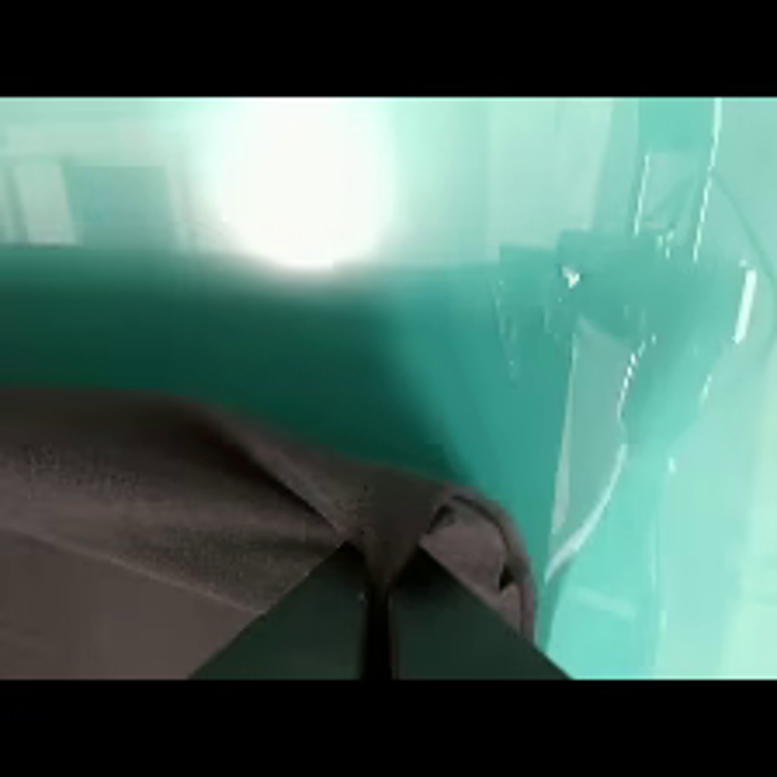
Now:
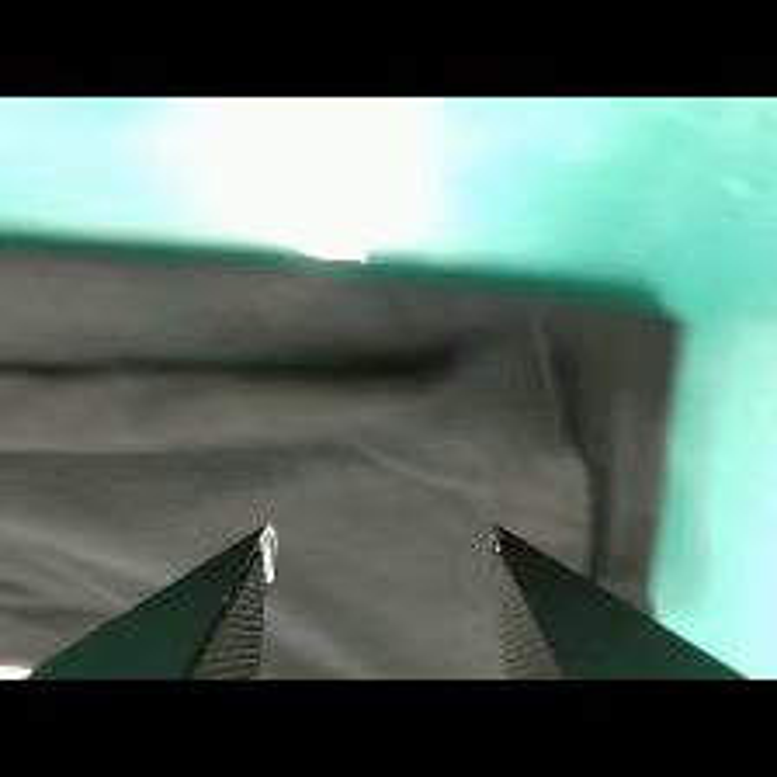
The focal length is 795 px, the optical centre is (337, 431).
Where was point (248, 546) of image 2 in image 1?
on the gripper
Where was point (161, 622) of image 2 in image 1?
on the gripper
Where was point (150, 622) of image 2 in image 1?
on the gripper
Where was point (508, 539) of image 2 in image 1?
on the gripper
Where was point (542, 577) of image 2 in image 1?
on the gripper
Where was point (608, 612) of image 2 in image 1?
on the gripper
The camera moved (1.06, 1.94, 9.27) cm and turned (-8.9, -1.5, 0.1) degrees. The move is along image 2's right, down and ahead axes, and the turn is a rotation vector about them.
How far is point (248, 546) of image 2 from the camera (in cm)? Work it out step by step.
Same point in image 1: it moves with the camera, so can't triangulate
Estimated depth ≈ 15.4 cm
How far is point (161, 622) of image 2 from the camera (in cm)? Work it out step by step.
Same point in image 1: it moves with the camera, so can't triangulate
Estimated depth ≈ 12.0 cm
